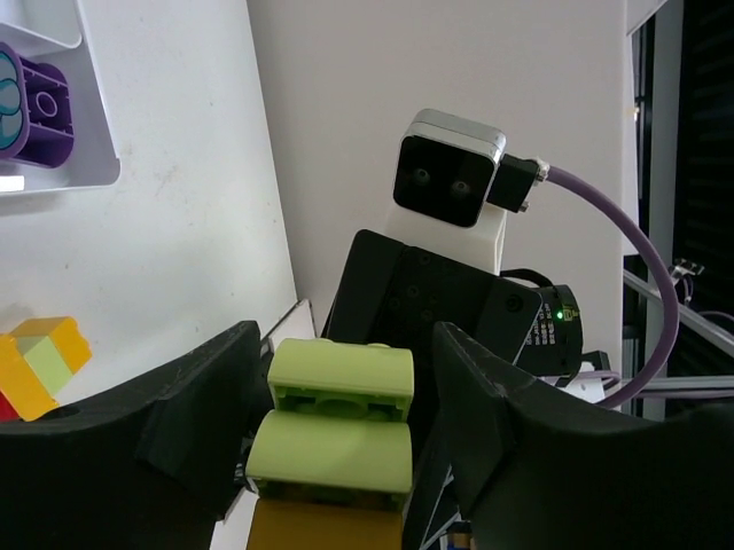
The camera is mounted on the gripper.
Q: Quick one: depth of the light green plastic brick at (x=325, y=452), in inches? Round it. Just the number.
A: 4
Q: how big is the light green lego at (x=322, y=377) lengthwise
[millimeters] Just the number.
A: 32
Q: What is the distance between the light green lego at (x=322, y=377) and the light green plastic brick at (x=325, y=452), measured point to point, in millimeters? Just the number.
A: 16
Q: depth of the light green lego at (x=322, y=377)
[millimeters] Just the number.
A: 100
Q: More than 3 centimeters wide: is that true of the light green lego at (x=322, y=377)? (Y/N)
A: N
